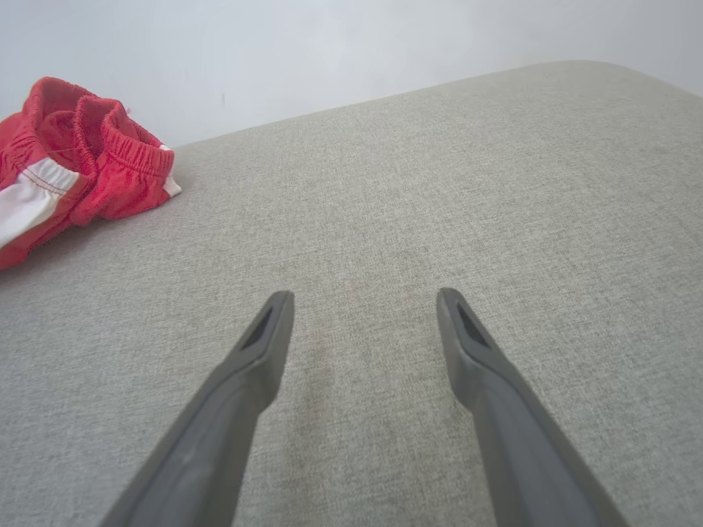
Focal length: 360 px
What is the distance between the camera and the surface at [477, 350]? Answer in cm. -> About 8.1 cm
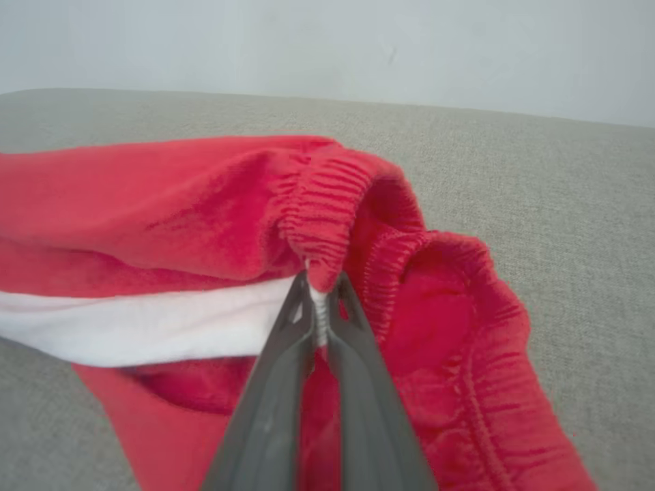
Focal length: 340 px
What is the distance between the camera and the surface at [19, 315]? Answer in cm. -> About 13.7 cm
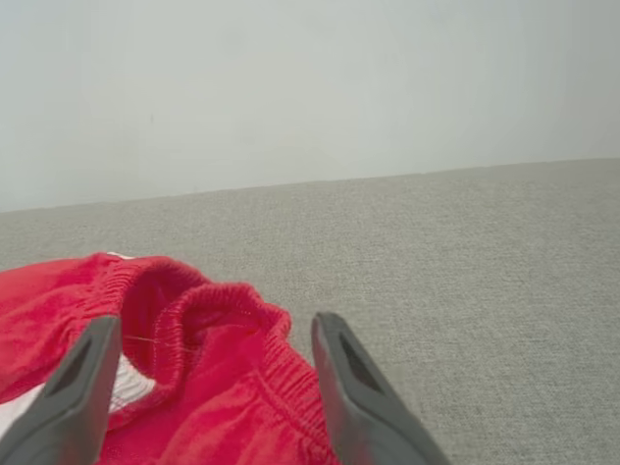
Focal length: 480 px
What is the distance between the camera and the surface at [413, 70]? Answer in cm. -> About 52.8 cm
